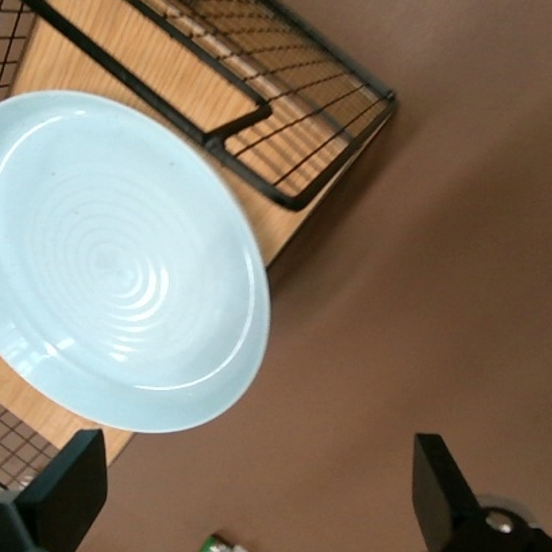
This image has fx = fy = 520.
Suppose you drive the end effector forward by 13 cm. Would you still come up short of the plate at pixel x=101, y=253? Yes or no? Answer: No
Determine the lateral and vertical displacement of the end effector required to align it with the plate in the tool frame. In cm, please. Reply in plain English. Answer: 8.3 cm left and 5.0 cm up, then it's aligned.
